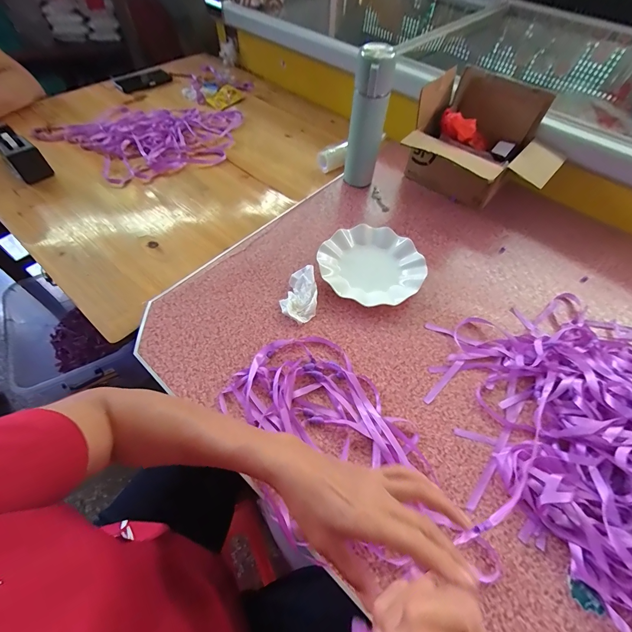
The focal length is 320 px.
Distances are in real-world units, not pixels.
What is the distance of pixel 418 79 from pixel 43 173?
0.850 metres

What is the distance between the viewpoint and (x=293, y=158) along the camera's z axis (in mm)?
854

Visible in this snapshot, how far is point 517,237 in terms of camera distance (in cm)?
63.5

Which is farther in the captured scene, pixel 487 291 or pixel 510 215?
pixel 510 215

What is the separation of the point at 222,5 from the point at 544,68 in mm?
1477

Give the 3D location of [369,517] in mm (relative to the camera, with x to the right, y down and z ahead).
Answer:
(44, 166, 261)

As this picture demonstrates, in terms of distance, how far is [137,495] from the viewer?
511 mm

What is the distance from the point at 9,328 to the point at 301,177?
1277 millimetres

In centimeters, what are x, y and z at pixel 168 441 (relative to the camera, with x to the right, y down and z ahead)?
(-14.9, 12.7, 32.1)

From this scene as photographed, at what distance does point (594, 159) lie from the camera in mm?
630

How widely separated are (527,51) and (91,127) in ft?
6.019

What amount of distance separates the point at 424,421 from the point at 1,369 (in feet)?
5.124

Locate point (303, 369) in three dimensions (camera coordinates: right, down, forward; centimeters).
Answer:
(-1.8, 7.8, 45.7)

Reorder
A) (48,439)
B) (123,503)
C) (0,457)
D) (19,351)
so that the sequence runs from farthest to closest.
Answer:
(19,351), (123,503), (48,439), (0,457)

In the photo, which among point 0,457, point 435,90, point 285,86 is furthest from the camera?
point 285,86

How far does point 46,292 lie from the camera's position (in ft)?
3.935

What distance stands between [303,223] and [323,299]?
0.188m

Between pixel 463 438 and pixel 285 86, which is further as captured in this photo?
pixel 285 86

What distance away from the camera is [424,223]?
0.652 meters

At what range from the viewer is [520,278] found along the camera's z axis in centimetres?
58.0

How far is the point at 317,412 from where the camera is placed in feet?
1.426

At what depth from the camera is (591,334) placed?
1.596ft

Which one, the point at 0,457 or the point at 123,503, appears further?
the point at 123,503
